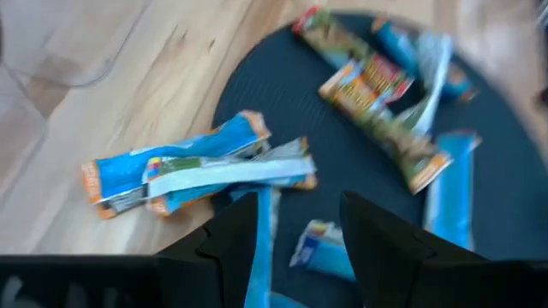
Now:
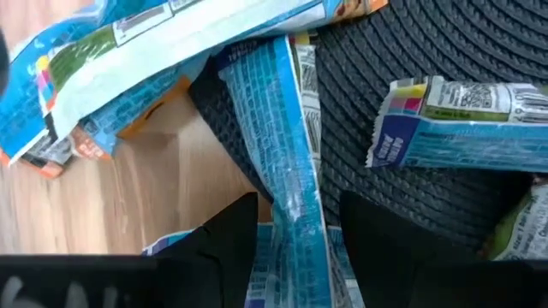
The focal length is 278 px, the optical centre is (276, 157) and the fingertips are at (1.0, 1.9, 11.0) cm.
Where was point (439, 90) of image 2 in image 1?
[330, 228]
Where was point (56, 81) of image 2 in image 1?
[162, 170]
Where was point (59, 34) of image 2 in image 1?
[167, 151]
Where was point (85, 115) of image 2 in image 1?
[173, 190]
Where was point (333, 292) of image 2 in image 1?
out of view
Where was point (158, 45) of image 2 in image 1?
[220, 173]
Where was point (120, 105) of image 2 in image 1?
[190, 191]
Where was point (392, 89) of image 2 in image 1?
[311, 223]
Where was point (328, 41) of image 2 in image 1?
[285, 196]
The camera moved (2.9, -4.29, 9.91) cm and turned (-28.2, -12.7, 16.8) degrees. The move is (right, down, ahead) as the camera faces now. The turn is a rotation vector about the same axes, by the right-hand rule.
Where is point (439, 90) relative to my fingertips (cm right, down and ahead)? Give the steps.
Same point in image 1: (330, 228)
Lens distortion: small
Corrected for the turn = (330, 228) rotated by (28.2, 12.7, -16.8) degrees = (399, 59)
Parallax in x = 399 − 439 = -40 px
Pixels from centre = 399 − 276 = 123 px
Depth = (focal length × move right − pixels from centre × move ahead) ÷ parallax = (278 × 2.9 − 123 × 9.91) ÷ (-40) = (806.2 − 1218.93) ÷ (-40) = -412.73 ÷ (-40) = 10.3 cm
Right of the camera = (x − centre x) × depth ÷ focal length = (439 − 276) × 10.3 ÷ 278 = 6.0 cm
Down from the camera = (y − centre y) × depth ÷ focal length = (90 − 157) × 10.3 ÷ 278 = -2.5 cm
Offset = (right, down, depth) − fingertips = (6.0, -2.5, 10.3) − (1.0, 1.9, 11.0) = (5.0, -4.4, -0.7) cm
Between the fingers? no
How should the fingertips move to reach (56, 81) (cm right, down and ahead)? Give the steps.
Same point in image 1: (162, 170)
Lens distortion: small
Corrected for the turn = (162, 170) rotated by (28.2, 12.7, -16.8) degrees = (212, 55)
Parallax in x = 212 − 56 = 156 px
Pixels from centre = 212 − 276 = -64 px
Depth = (focal length × move right − pixels from centre × move ahead) ÷ parallax = (278 × 2.9 − (-64) × 9.91) ÷ 156 = (806.2 − (-634.24)) ÷ 156 = 1440.44 ÷ 156 = 9.2 cm
Right of the camera = (x − centre x) × depth ÷ focal length = (56 − 276) × 9.2 ÷ 278 = -7.3 cm
Down from the camera = (y − centre y) × depth ÷ focal length = (81 − 157) × 9.2 ÷ 278 = -2.5 cm
Offset = (right, down, depth) − fingertips = (-7.3, -2.5, 9.2) − (1.0, 1.9, 11.0) = (-8.3, -4.4, -1.8) cm
Between the fingers? no
